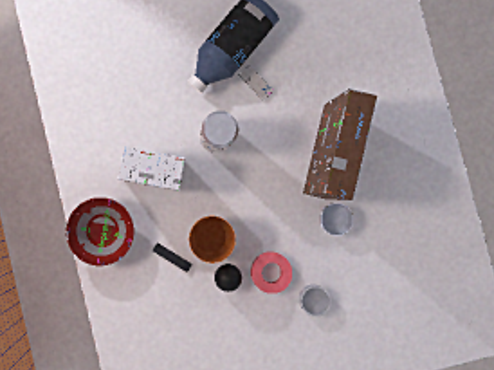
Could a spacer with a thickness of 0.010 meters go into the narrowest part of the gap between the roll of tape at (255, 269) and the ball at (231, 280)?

Yep.

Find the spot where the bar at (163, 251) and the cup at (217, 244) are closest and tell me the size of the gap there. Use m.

Approximately 0.024 meters.

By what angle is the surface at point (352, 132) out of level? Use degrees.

Approximately 0°.

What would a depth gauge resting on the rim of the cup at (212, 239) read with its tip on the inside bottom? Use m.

Approximately 0.080 meters.

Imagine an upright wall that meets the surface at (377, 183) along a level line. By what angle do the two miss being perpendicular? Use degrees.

Approximately 0°.

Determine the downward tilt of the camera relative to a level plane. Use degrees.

Approximately 85°.

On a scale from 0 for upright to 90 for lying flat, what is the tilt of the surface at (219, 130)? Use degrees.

Approximately 90°.

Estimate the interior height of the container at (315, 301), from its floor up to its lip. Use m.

Approximately 0.015 meters.

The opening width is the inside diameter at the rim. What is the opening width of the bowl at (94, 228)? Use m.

Approximately 0.100 meters.

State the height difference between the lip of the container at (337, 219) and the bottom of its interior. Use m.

Approximately 0.023 meters.

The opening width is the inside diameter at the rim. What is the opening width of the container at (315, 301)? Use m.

Approximately 0.042 meters.

